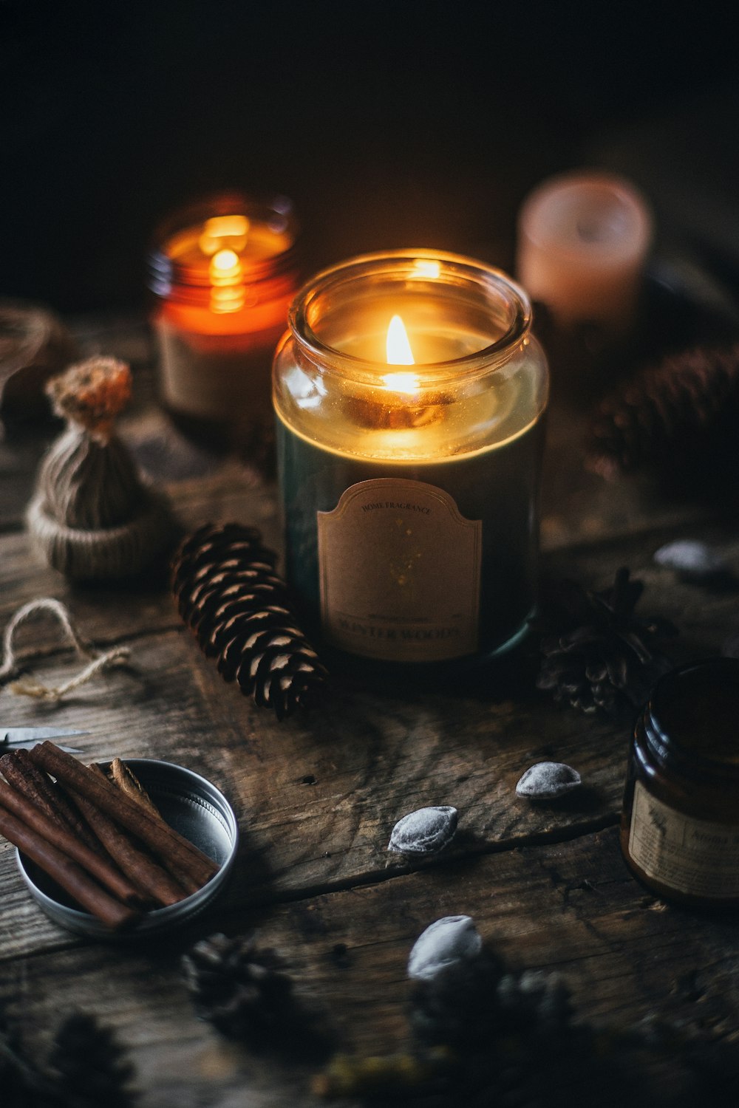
How wide should I open the fingers to get around the blurred orange glass candle at <222, 305>?
[a] 0.108m [b] 0.056m
b

Please check if the metal tin lid at <184, 818>'s width goes beyond 0.05m.
[a] No [b] Yes
b

gripper aperture needed for the amber glass candle jar at <412, 456>?
[a] 0.158m [b] 0.089m
b

